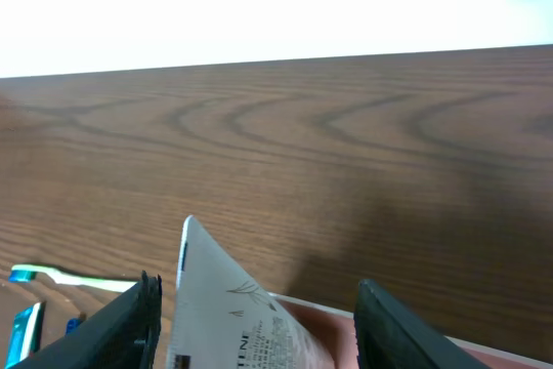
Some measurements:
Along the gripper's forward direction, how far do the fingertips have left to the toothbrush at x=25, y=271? 22.1 centimetres
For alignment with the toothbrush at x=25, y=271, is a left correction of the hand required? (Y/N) Y
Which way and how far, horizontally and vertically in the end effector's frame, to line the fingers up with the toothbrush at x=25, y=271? left by 26.2 centimetres and down by 17.2 centimetres
